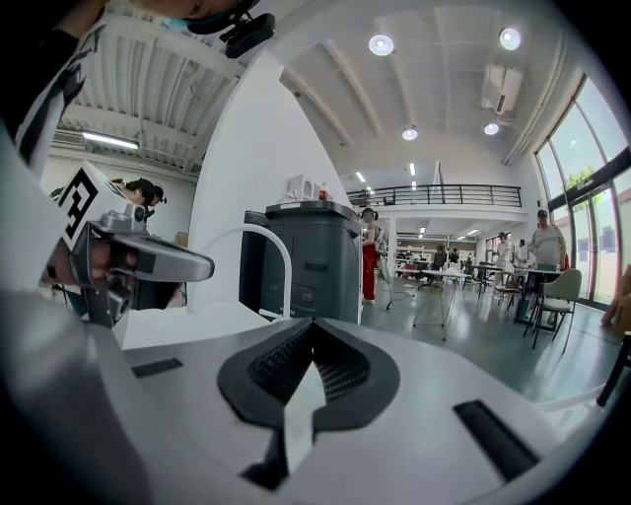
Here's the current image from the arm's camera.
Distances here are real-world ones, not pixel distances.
* **dist the spot at (x=279, y=245) to the spot at (x=418, y=207):** 5.59 meters.
* **camera-to-spot at (x=370, y=184) distance:** 6.17 meters.
* **the spot at (x=426, y=296) distance from the spot at (x=423, y=191):** 3.96 meters.
* **3D dist the spot at (x=370, y=184) to the spot at (x=245, y=298):** 6.76 meters.
* **range to the spot at (x=418, y=207):** 4.38 meters.
* **the spot at (x=201, y=178) camera distance:** 0.60 meters.
* **the spot at (x=426, y=296) depth estimate:** 2.59 meters.
